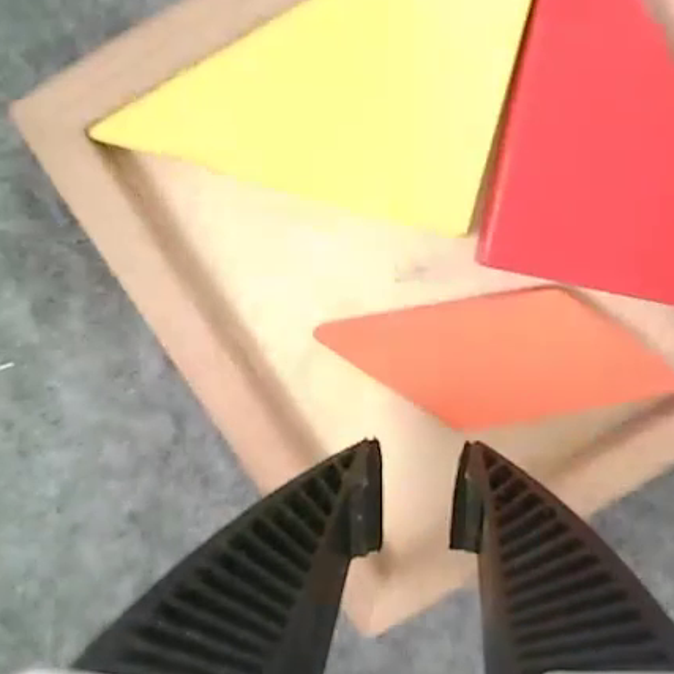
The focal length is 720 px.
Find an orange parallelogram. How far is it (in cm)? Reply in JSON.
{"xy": [501, 352], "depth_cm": 14.4}
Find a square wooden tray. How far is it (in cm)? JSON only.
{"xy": [146, 243], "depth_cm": 13.0}
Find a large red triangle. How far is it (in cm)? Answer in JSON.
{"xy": [617, 161], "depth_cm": 13.3}
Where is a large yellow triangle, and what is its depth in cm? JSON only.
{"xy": [365, 92], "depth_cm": 12.7}
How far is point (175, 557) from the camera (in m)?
0.153
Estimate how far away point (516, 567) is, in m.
0.096
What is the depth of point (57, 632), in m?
0.154
